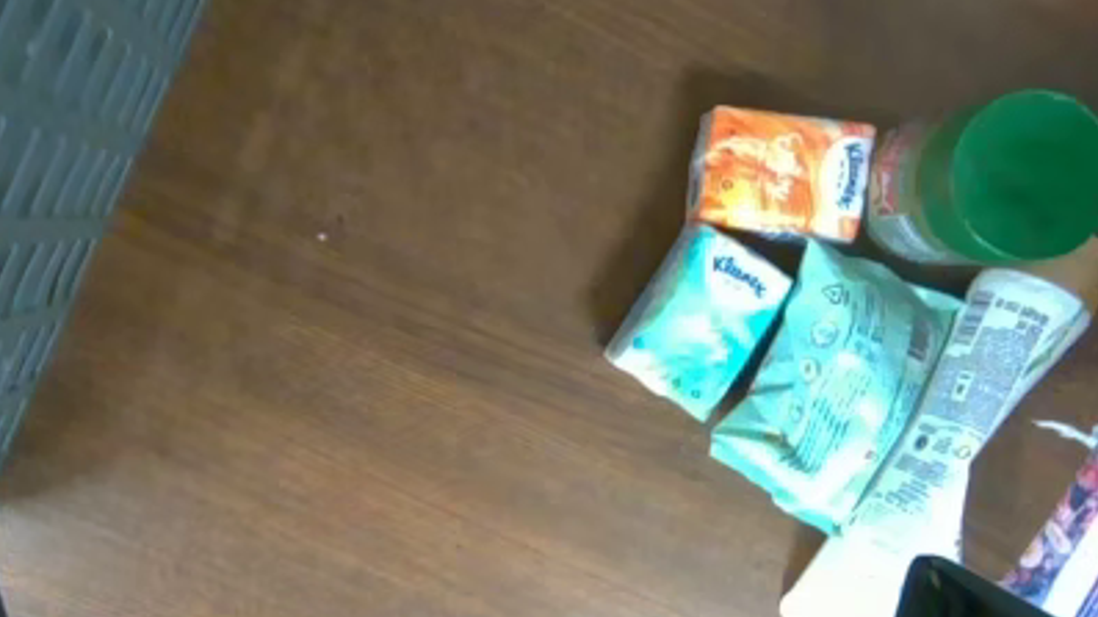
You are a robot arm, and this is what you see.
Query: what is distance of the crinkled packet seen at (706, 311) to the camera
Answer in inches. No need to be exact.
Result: About 15 inches.
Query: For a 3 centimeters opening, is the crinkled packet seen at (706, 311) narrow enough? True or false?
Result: False.
